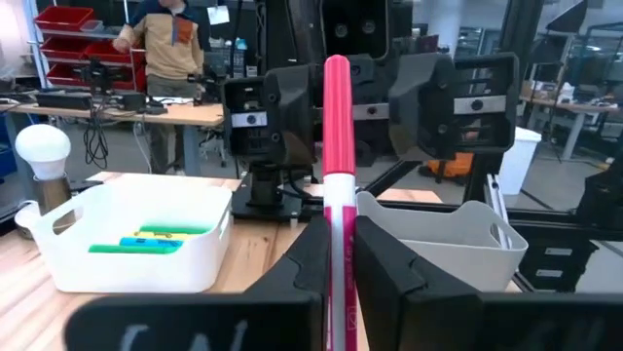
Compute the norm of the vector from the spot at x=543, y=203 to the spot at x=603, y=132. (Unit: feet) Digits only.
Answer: 6.3
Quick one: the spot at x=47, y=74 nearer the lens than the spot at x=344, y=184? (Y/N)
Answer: N
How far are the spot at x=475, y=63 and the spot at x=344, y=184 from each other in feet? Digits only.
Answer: 0.4
